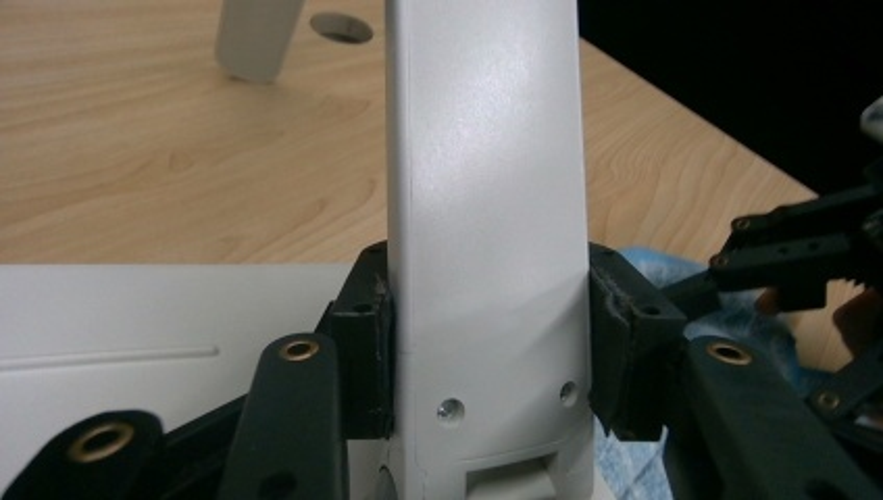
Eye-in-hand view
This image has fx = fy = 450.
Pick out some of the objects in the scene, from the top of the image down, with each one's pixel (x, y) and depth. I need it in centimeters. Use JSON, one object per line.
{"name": "white plastic stand", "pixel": [255, 36], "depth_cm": 25.9}
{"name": "white plastic panel", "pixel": [488, 236], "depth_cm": 9.7}

